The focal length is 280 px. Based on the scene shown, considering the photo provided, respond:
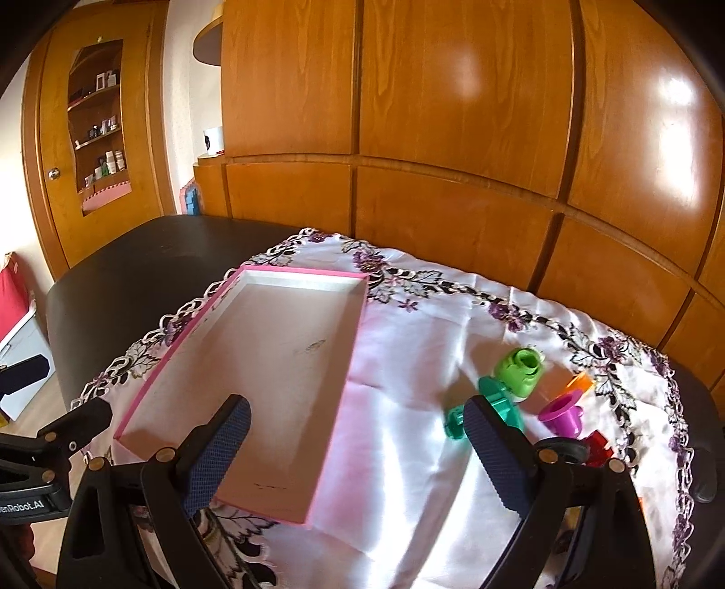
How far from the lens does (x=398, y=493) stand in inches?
7.12

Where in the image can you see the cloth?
(430, 317)

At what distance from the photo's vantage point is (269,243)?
1.702 feet

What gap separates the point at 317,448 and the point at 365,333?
0.147 meters

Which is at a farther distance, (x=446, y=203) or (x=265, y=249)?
(x=265, y=249)

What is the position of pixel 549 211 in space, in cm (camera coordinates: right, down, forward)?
(32.1, -17.4, 35.8)

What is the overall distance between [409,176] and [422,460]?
0.435 meters

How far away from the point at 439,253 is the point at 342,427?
0.387m

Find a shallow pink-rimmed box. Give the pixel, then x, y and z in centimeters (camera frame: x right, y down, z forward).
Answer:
[200, 335], at (-18.6, 2.3, 29.4)

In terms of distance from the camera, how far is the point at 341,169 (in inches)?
19.09

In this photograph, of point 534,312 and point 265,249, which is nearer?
point 534,312

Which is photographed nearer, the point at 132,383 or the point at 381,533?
the point at 381,533

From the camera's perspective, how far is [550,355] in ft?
0.981

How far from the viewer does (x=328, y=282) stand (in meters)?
0.369

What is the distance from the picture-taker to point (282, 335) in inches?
12.11

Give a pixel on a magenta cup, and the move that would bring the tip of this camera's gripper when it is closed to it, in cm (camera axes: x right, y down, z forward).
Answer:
(563, 413), offset (19.9, 5.8, 7.3)

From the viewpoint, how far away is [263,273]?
0.377 metres

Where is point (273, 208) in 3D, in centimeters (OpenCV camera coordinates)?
(-19.6, -25.7, 60.8)

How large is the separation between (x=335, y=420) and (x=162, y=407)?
177 mm

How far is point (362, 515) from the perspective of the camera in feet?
0.543
